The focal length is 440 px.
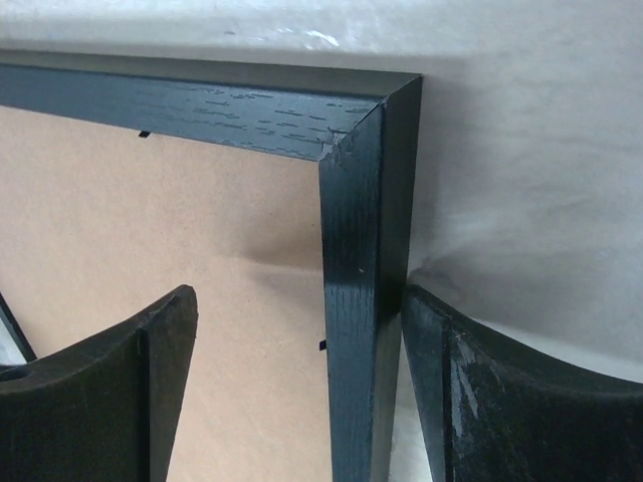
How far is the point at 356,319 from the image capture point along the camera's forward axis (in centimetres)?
13.3

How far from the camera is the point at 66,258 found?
27.1 centimetres

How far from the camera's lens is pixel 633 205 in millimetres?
104

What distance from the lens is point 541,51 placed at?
0.321ft

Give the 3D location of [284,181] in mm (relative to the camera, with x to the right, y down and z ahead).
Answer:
(-12, -20, 146)

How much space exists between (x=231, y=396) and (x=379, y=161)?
0.597 ft

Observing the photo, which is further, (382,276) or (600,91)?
(382,276)

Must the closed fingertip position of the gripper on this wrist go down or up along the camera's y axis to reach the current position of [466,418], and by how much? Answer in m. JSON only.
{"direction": "down", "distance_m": 0.020}

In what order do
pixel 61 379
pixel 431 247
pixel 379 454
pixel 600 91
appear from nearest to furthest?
1. pixel 61 379
2. pixel 600 91
3. pixel 431 247
4. pixel 379 454

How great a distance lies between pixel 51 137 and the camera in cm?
21.0

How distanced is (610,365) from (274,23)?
0.451 ft

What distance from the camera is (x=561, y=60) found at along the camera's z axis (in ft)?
0.32

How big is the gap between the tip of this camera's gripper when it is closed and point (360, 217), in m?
0.04

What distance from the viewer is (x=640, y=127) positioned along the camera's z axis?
9.6 centimetres

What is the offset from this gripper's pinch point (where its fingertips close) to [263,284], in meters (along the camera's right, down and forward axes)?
(-0.016, 0.000, 0.029)

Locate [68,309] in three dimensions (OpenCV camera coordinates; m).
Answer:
(-0.186, 0.050, 0.310)

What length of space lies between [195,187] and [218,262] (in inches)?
1.37

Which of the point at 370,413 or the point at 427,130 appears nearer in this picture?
the point at 427,130

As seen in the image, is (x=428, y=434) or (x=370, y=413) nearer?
(x=428, y=434)

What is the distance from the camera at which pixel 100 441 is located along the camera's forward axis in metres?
0.08

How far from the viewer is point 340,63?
0.12 m

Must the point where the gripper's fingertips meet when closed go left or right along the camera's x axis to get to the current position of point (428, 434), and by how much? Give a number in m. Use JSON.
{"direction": "right", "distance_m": 0.037}

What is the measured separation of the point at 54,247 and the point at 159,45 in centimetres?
18.3

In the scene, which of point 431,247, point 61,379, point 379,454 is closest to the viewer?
point 61,379

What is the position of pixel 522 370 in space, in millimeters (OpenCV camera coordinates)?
(35, 23, 77)

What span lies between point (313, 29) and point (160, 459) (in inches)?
4.77

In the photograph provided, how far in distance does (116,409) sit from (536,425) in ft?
0.24
